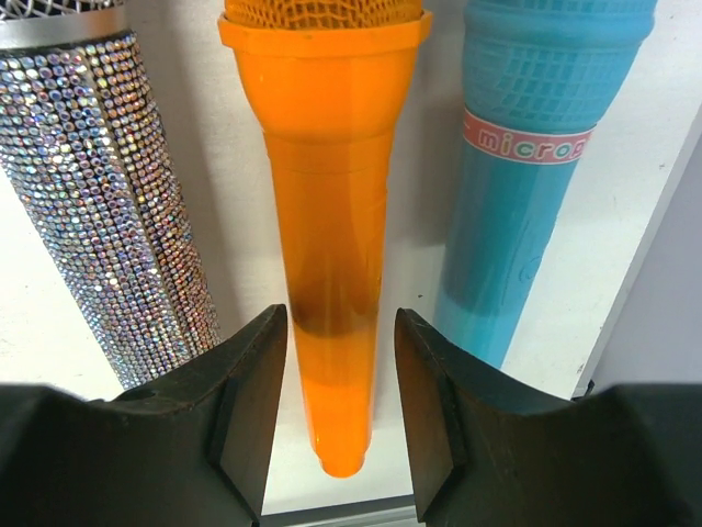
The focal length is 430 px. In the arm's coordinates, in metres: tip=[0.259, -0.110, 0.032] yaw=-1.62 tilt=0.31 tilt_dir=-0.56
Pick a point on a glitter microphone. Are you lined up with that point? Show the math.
Glitter microphone: at (86, 161)
Where the gripper would land: (340, 316)
Error right in the image ≈ -0.060 m
Error up in the image ≈ 0.063 m
Image right, in the arm's axes = (cos(yaw), sin(yaw)) = (cos(-1.62), sin(-1.62)) = (-0.049, -0.999)
Image up, in the arm's axes = (-sin(yaw), cos(yaw)) = (0.999, -0.049)
Move = error right × image right + error up × image up = -0.060 × (-0.049, -0.999) + 0.063 × (0.999, -0.049) = (0.066, 0.057) m
New position = tip + move = (0.259, -0.110) + (0.066, 0.057) = (0.325, -0.053) m
Length of the move = √(0.066² + 0.057²) = 0.087 m
Lined up (within 0.02 m)? 0.087 ≥ 0.02, so no
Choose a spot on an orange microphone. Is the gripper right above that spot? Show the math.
Orange microphone: at (325, 65)
Where the gripper would land: (340, 316)
Error right in the image ≈ -0.005 m
Error up in the image ≈ 0.083 m
Image right, in the arm's axes = (cos(yaw), sin(yaw)) = (cos(-1.62), sin(-1.62)) = (-0.049, -0.999)
Image up, in the arm's axes = (-sin(yaw), cos(yaw)) = (0.999, -0.049)
Move = error right × image right + error up × image up = -0.005 × (-0.049, -0.999) + 0.083 × (0.999, -0.049) = (0.083, 0.001) m
New position = tip + move = (0.259, -0.110) + (0.083, 0.001) = (0.342, -0.109) m
Length of the move = √(0.083² + 0.001²) = 0.083 m
Lined up (within 0.02 m)? 0.083 ≥ 0.02, so no
